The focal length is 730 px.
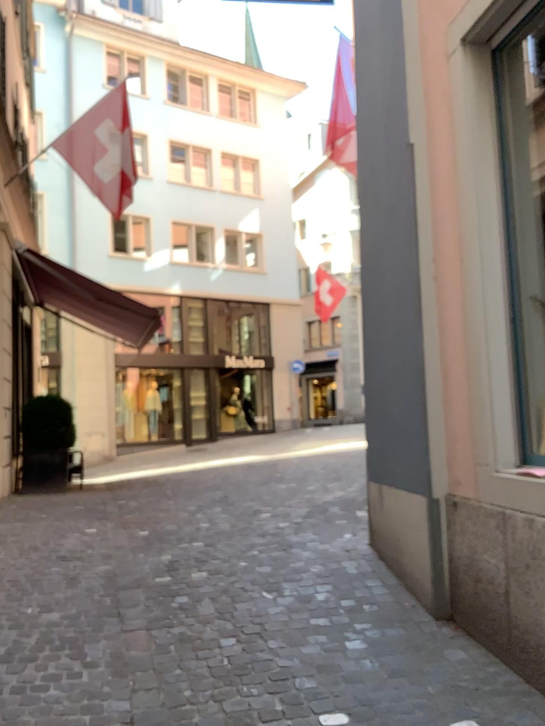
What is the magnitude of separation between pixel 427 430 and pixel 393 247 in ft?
3.60

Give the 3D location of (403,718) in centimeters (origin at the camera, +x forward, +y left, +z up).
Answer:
(271, -48, -130)

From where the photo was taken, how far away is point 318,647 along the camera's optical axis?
3358 millimetres

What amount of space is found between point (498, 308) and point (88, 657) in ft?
7.95

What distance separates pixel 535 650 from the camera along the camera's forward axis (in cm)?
287

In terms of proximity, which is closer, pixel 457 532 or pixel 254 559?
pixel 457 532

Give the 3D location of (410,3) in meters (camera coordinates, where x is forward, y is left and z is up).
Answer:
(3.95, -0.75, 1.95)

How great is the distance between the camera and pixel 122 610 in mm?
3864

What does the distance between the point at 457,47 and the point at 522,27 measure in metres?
0.34

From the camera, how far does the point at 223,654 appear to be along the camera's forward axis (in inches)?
131

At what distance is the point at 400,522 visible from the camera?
14.0 feet

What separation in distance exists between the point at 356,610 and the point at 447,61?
2.81 meters

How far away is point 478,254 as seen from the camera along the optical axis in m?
3.42

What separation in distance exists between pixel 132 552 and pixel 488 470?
2567 millimetres

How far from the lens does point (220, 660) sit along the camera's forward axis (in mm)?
3249

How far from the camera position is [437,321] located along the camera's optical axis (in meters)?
3.81

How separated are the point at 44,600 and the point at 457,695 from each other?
225cm

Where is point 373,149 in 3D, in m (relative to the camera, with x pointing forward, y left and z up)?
(4.35, -0.60, 1.27)

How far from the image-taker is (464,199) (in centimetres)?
348
